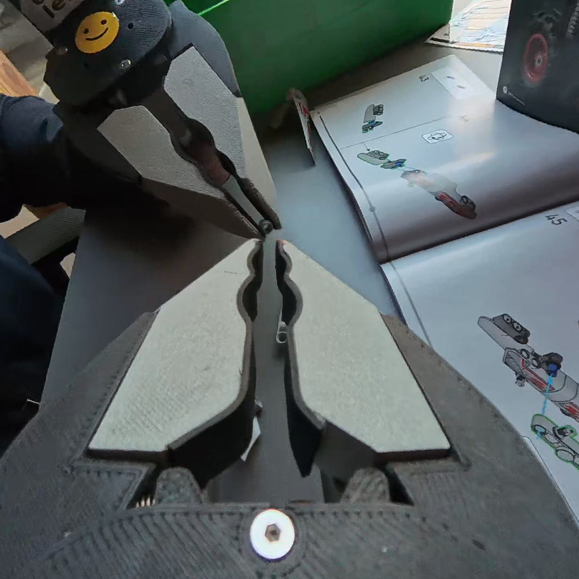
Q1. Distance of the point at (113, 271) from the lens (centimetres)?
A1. 29.8cm

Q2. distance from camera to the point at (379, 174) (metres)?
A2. 0.244m

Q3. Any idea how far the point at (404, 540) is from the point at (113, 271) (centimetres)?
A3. 29.8cm

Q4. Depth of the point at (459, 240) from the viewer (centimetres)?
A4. 21.8cm

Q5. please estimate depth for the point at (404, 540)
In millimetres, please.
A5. 51mm

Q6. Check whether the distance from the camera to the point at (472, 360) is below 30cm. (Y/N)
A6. Y

